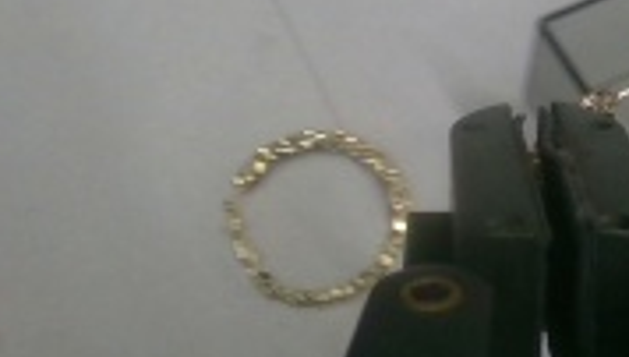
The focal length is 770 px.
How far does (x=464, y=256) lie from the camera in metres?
0.077

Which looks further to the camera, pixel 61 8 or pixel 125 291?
pixel 61 8

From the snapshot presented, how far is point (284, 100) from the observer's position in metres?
0.205

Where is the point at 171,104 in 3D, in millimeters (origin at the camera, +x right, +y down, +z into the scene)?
(-36, -20, 209)

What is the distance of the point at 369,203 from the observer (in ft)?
0.627

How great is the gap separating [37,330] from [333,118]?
0.084m

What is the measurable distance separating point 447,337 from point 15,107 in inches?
6.88

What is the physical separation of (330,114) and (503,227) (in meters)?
0.127

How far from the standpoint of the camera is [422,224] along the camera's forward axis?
0.087m

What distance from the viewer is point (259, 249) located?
190 millimetres

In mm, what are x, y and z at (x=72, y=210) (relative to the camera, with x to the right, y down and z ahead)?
(-57, 7, 201)

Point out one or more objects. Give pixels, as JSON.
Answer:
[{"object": "gold ring", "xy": [316, 217]}]

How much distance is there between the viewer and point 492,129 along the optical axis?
0.326 feet

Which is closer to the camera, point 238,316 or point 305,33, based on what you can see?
point 238,316

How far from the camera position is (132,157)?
205 mm

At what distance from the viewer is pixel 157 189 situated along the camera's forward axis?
7.88 inches

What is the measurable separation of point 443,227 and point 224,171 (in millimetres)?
120
